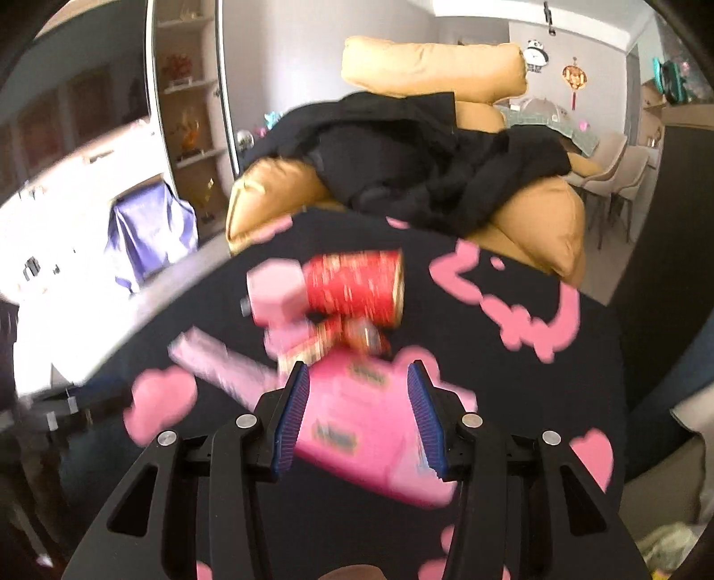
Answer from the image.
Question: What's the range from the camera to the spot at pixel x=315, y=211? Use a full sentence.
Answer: The spot at pixel x=315, y=211 appears at a camera distance of 457mm.

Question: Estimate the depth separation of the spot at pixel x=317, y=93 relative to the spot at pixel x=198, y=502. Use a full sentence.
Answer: Along the viewing axis, the spot at pixel x=317, y=93 lies beyond the spot at pixel x=198, y=502 by 1852mm.

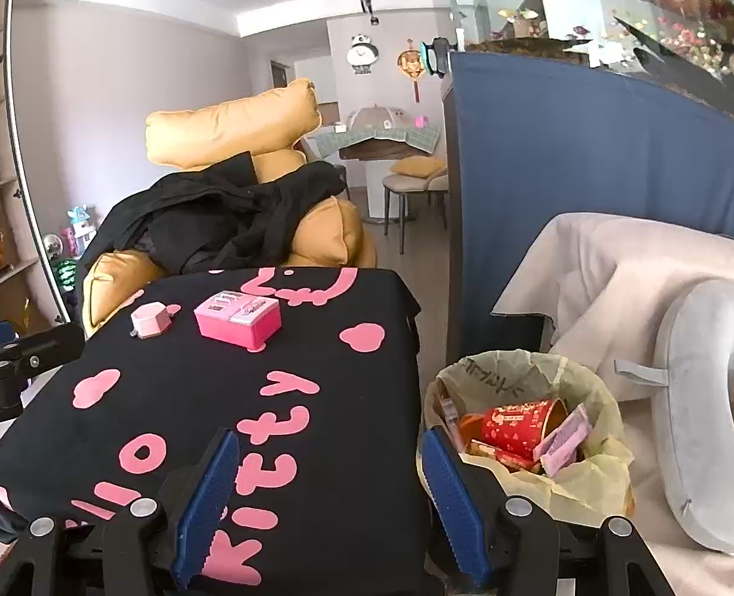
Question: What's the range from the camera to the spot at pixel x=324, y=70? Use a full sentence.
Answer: The spot at pixel x=324, y=70 appears at a camera distance of 5154mm.

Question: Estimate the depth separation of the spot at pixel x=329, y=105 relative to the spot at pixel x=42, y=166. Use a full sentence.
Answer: Along the viewing axis, the spot at pixel x=329, y=105 lies beyond the spot at pixel x=42, y=166 by 3864mm.

